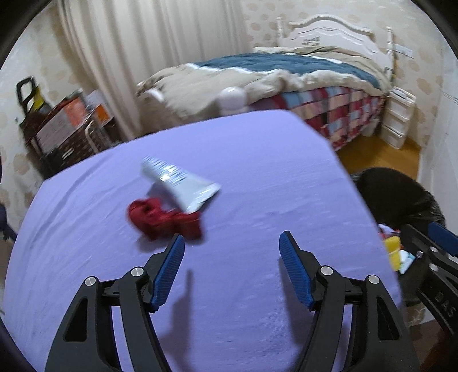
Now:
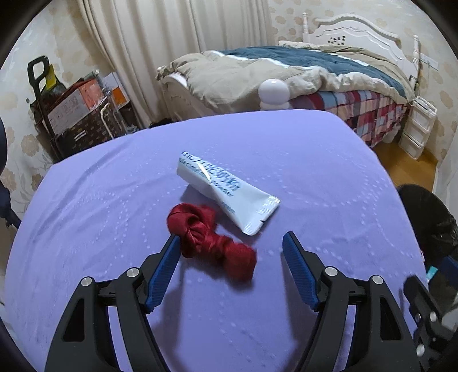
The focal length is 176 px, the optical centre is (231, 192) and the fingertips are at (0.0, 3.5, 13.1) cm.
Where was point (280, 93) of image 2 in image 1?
[237, 99]
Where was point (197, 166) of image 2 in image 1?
[153, 166]
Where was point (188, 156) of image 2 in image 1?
[147, 160]
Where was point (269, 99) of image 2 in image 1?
[228, 106]
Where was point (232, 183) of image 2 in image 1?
[178, 177]
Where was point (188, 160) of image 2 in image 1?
[147, 163]
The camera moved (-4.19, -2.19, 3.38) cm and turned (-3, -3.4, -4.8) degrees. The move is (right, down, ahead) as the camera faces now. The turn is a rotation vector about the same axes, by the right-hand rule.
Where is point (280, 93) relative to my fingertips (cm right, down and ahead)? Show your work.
Match in image 1: (237, 99)
Lens distortion: too large to triangulate
Depth: about 26.8 cm
Right of the camera: about 8.8 cm
Down from the camera: about -17.6 cm
From the fingertips = (right, down, depth) - fingertips = (8.8, -17.6, 26.8) - (0.0, 3.5, 13.1) = (8.8, -21.1, 13.7) cm
Between the fingers? no
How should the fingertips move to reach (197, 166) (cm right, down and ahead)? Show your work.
Match in image 1: (153, 166)
Lens distortion: too large to triangulate
Depth: about 14.6 cm
Right of the camera = (x - centre x) * depth / focal length = (197 - 231) * 14.6 / 176 = -2.8 cm
Down from the camera = (y - centre y) * depth / focal length = (166 - 192) * 14.6 / 176 = -2.2 cm
From the fingertips = (right, down, depth) - fingertips = (-2.8, -2.2, 14.6) - (0.0, 3.5, 13.1) = (-2.8, -5.7, 1.5) cm
Between the fingers? no
